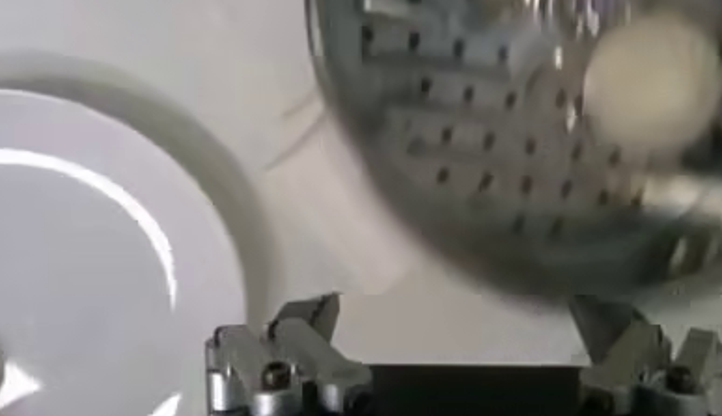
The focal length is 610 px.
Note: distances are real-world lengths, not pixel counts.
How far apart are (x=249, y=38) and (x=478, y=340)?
1.029 feet

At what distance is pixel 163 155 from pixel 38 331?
16.9 cm

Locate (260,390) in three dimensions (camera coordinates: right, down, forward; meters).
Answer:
(-0.023, 0.042, 0.149)

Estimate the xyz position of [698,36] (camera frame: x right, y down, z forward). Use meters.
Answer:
(0.176, -0.089, 0.295)

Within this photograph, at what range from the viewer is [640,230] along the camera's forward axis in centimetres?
34.9

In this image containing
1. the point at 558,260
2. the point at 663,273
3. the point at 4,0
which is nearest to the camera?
the point at 663,273

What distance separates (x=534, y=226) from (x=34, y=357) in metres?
0.383

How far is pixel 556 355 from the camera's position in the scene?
549 millimetres

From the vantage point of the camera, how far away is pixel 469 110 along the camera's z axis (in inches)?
12.90

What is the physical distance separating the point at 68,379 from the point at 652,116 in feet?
1.494

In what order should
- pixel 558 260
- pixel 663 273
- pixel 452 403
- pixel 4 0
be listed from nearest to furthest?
pixel 452 403
pixel 663 273
pixel 558 260
pixel 4 0

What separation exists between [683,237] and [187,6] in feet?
1.169

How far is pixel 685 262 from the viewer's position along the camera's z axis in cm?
30.3

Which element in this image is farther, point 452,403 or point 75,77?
point 75,77

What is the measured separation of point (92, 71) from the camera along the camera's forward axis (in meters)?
0.440

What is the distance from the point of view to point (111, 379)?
50.1 centimetres

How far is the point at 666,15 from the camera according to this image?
308 mm

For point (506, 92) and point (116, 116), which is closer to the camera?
point (506, 92)

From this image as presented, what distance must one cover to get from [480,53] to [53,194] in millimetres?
319

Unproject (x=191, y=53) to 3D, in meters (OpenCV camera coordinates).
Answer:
(-0.119, -0.111, 0.443)

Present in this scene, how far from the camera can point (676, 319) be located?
520mm

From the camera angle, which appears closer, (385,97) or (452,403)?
(452,403)

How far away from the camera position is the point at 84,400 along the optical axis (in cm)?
50.4
